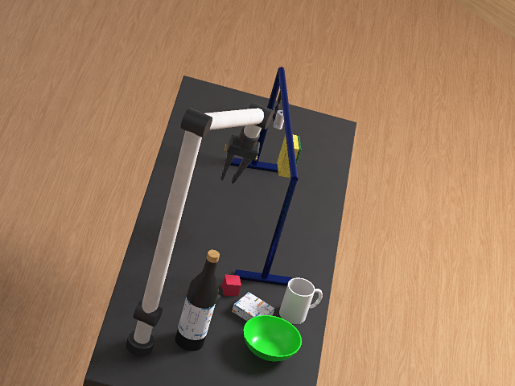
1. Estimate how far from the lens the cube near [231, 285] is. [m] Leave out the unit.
4.42
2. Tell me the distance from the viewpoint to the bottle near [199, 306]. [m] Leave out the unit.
4.14
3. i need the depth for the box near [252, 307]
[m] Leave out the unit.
4.38
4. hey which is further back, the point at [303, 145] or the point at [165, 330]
point at [303, 145]
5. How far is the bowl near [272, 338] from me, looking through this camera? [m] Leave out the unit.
4.33
